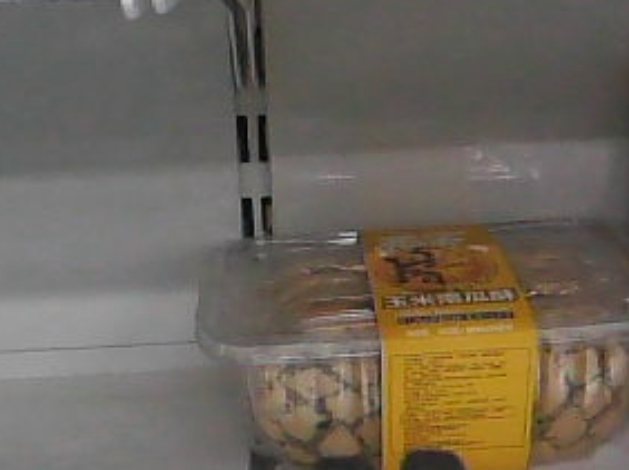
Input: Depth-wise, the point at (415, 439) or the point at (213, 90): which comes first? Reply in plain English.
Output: the point at (415, 439)
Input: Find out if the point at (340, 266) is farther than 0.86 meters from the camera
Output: no
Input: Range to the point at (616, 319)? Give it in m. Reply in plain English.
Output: It's 0.50 meters away.
